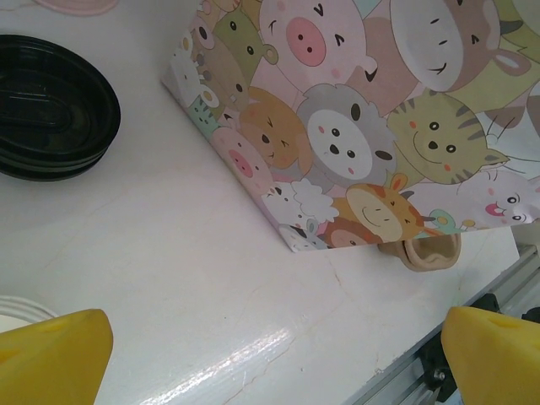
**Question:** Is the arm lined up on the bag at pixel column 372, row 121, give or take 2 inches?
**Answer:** No.

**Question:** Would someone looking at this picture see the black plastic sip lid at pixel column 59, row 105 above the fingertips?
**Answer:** Yes.

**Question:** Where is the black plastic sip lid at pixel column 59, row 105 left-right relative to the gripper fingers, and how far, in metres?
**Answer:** 0.149 metres to the left.

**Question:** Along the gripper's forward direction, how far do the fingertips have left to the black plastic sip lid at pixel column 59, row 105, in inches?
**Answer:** 6.5 inches.

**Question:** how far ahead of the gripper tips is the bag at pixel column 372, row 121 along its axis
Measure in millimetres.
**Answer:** 121 millimetres.

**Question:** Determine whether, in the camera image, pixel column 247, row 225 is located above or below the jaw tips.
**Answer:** Above.

